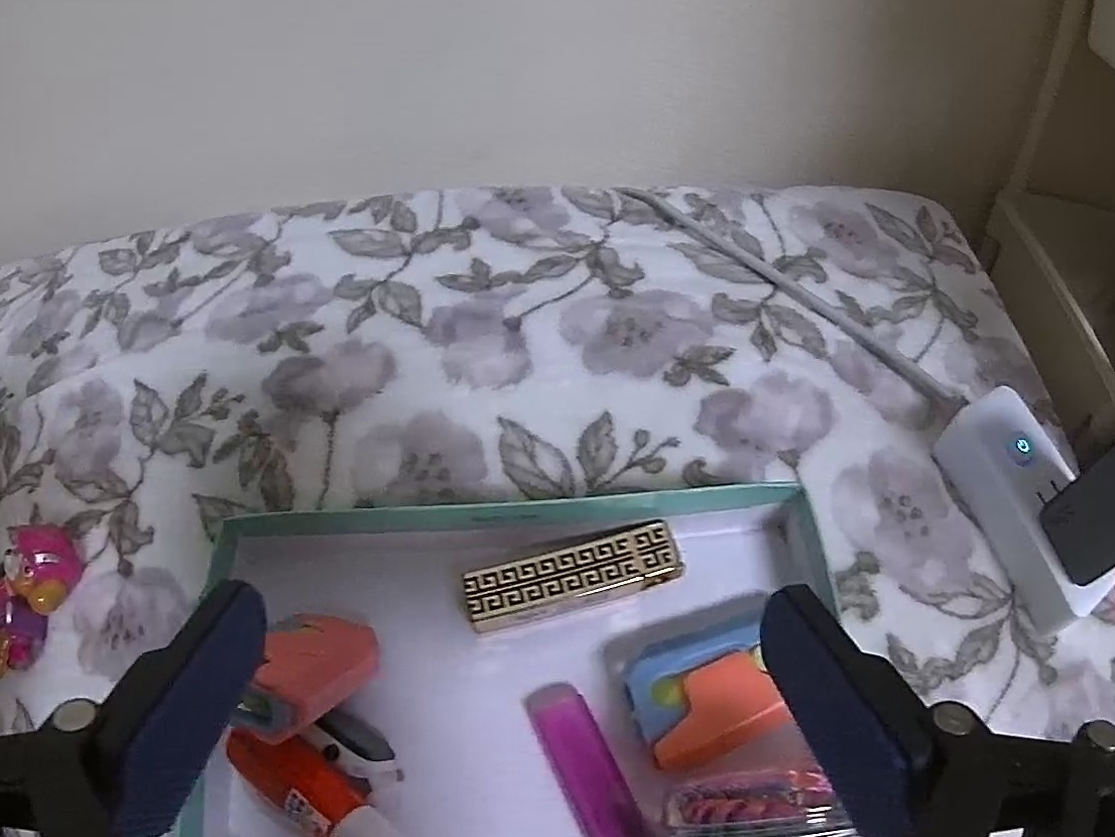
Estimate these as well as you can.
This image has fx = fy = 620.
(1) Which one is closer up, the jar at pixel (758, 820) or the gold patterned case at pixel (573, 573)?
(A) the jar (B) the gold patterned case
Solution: A
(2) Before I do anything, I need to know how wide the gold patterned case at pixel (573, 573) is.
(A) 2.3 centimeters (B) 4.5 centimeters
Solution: A
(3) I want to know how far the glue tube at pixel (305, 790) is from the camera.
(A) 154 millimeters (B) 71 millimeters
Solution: A
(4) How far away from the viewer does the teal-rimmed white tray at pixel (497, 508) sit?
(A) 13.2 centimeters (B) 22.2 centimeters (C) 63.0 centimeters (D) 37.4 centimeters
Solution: B
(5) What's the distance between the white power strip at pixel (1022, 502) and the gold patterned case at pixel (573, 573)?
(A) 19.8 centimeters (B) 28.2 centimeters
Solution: A
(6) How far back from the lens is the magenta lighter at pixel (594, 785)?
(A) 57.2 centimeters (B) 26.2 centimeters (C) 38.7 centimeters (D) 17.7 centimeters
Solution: D
